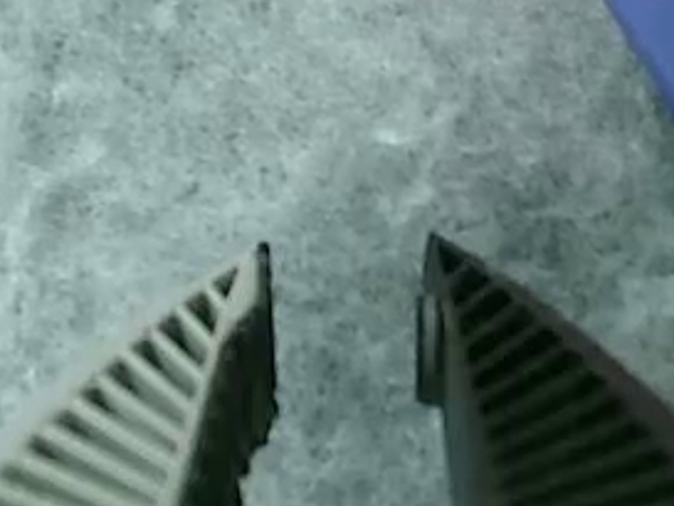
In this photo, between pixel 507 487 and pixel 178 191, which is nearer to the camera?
pixel 507 487

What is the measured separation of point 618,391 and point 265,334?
1.61 inches

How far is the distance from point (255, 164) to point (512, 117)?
0.04m

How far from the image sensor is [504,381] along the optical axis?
10.5cm

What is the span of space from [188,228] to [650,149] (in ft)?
0.21

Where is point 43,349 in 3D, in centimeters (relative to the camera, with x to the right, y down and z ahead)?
(-3.9, 1.3, 15.6)

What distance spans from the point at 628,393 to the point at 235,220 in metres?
0.07

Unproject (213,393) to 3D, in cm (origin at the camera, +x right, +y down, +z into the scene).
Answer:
(-1.1, 1.3, 10.6)

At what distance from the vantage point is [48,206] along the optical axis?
0.518ft

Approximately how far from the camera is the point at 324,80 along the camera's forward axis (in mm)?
156

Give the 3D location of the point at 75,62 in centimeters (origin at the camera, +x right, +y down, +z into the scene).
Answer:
(-3.7, -2.7, 16.0)

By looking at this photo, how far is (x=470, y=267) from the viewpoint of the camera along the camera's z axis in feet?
0.41

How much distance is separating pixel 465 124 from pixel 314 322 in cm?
3.4

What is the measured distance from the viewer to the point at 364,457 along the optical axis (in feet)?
0.49

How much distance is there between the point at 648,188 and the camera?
0.15m

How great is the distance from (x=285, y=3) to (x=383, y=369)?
0.05 meters

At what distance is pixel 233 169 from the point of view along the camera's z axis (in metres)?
0.16

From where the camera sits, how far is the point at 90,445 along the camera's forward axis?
10.2 centimetres

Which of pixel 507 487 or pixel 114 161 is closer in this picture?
pixel 507 487

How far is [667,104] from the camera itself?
151 millimetres
